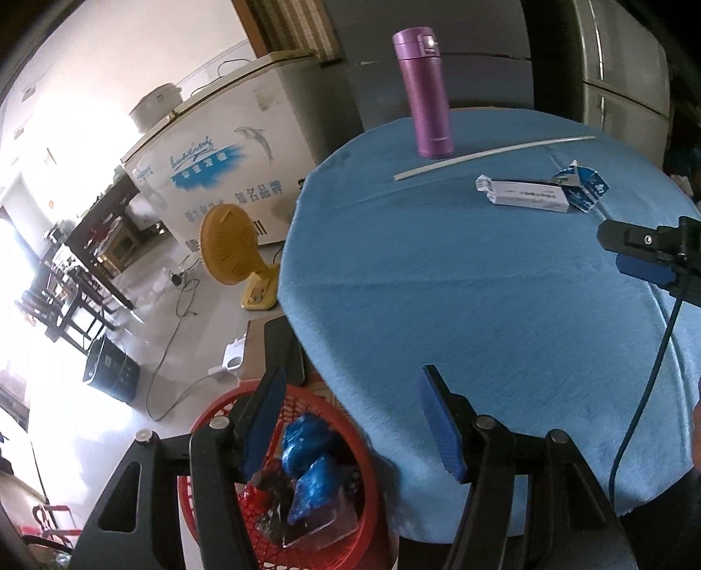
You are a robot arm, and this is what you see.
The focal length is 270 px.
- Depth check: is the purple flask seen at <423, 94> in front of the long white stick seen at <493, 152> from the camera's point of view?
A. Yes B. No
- A
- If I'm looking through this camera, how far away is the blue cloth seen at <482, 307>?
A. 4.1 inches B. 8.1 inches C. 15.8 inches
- B
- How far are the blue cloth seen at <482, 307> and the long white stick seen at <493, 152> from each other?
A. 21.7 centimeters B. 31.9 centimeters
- B
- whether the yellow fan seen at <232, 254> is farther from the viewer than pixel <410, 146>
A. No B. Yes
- B
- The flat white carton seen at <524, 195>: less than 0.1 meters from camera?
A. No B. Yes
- A
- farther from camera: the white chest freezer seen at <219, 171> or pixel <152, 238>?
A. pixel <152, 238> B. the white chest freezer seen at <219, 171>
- A
